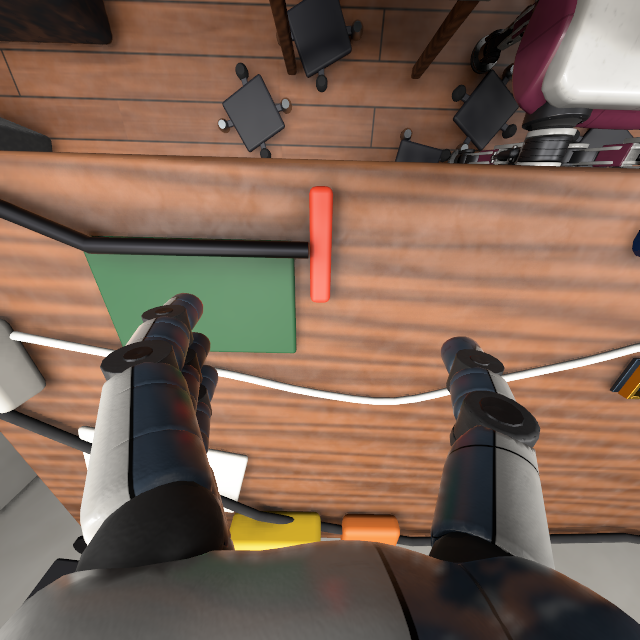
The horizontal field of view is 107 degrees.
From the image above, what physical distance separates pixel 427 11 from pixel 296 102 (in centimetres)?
51.8

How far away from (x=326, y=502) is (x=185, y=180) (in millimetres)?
906

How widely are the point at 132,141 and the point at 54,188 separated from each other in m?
0.889

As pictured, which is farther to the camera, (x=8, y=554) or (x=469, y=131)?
(x=8, y=554)

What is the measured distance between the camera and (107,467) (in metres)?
0.040

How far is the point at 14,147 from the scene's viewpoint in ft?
2.802

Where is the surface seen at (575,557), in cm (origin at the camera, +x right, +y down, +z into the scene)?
(151.9, 141.2, 138.9)

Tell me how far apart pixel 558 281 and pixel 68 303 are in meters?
0.903

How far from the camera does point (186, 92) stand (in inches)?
35.27

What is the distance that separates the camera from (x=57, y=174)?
349mm

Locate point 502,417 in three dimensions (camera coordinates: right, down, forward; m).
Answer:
(0.060, 0.032, 0.077)

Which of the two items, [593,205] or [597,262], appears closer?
[593,205]

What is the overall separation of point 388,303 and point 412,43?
3.464 ft

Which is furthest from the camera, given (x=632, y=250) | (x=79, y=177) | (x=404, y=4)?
(x=404, y=4)

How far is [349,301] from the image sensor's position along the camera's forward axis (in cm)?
43.8

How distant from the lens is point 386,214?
372mm

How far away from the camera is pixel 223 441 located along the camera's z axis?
24.13 inches

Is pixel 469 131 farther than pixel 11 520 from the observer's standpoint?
No

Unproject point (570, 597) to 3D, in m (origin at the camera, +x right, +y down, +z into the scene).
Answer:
(0.032, 0.035, 0.030)

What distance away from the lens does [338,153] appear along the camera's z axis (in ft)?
3.215

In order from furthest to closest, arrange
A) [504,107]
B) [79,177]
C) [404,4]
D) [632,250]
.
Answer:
[504,107] > [404,4] > [632,250] > [79,177]

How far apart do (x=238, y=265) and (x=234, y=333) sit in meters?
0.134

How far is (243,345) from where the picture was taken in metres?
0.464
